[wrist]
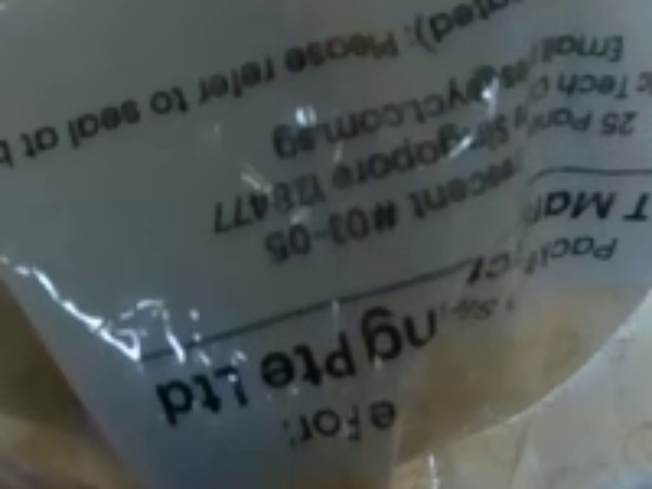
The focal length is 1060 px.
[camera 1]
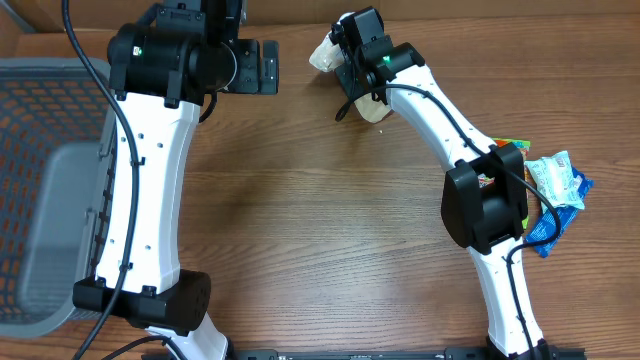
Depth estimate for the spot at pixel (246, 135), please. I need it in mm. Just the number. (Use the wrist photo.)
104
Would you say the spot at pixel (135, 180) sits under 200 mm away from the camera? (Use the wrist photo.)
yes
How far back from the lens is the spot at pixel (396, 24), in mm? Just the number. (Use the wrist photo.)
105
